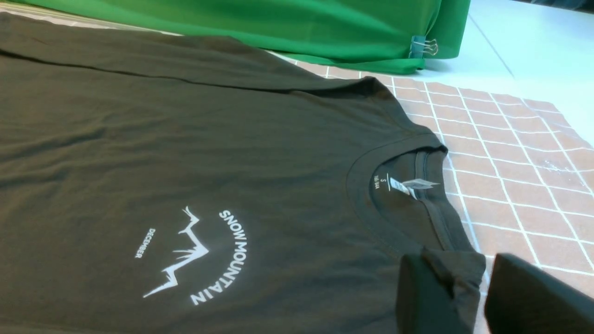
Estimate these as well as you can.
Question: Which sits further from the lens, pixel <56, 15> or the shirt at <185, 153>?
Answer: Looking at the shirt at <185, 153> and pixel <56, 15>, the one further back is pixel <56, 15>.

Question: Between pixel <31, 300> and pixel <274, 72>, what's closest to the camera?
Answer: In the depth comparison of pixel <31, 300> and pixel <274, 72>, the closer one is pixel <31, 300>.

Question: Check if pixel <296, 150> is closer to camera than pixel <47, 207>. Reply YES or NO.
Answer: NO

